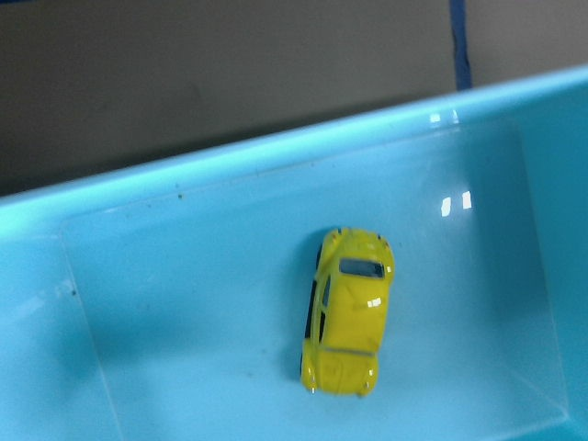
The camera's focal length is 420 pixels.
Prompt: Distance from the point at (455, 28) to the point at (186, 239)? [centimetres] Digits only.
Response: 22.7

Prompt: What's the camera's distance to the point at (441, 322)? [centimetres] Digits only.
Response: 29.3

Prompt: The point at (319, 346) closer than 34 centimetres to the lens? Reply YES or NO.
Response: YES

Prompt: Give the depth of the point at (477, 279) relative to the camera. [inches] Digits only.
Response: 11.6

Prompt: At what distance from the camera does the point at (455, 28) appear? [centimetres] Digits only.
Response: 28.5

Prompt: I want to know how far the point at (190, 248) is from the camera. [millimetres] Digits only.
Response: 277

